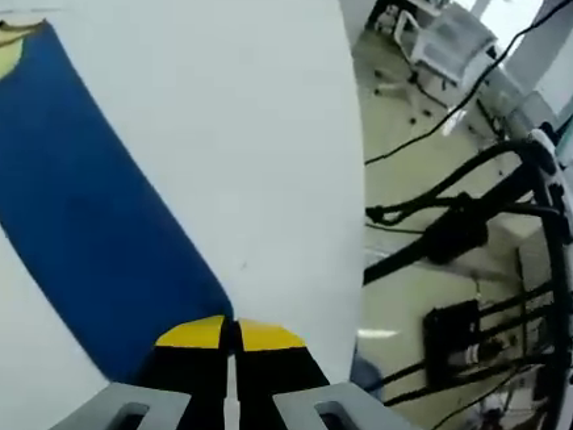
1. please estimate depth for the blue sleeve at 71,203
around 142mm
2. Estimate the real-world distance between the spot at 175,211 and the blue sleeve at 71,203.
around 72mm
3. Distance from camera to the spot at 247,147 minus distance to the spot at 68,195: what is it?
around 75mm
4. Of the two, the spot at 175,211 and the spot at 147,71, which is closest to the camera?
the spot at 175,211
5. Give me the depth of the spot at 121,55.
around 228mm
